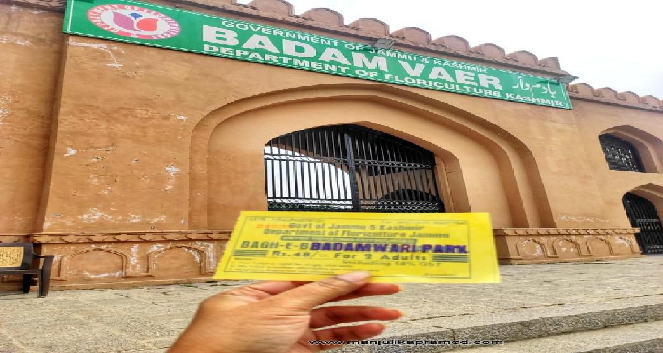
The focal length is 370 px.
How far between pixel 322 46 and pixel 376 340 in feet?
20.3

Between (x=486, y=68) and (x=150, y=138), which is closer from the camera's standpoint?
(x=150, y=138)

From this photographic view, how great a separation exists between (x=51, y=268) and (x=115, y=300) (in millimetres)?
1633

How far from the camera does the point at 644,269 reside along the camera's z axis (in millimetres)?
4965

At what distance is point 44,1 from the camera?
18.1 feet

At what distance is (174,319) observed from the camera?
6.95 feet

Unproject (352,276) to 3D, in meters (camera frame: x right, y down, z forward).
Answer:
(0.05, 0.22, 0.80)

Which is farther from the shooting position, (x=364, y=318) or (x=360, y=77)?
(x=360, y=77)

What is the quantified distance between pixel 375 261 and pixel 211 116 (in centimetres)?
533

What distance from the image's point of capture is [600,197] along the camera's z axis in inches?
316

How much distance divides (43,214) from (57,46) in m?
2.69

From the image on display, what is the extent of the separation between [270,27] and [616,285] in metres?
6.09

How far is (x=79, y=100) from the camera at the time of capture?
484 centimetres

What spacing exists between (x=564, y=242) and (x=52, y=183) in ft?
27.6

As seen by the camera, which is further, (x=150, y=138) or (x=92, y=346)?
(x=150, y=138)

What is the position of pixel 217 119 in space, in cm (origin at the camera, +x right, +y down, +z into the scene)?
(-176, -88, 573)

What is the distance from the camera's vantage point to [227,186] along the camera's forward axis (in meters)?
5.64

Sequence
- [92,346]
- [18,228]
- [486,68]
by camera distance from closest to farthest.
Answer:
[92,346] → [18,228] → [486,68]

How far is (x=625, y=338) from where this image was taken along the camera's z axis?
179 centimetres

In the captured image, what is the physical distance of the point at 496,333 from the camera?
1.79 meters

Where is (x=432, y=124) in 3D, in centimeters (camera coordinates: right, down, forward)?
(214, -111, 786)

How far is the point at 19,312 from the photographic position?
258cm

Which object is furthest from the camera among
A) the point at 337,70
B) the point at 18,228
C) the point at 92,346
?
the point at 337,70
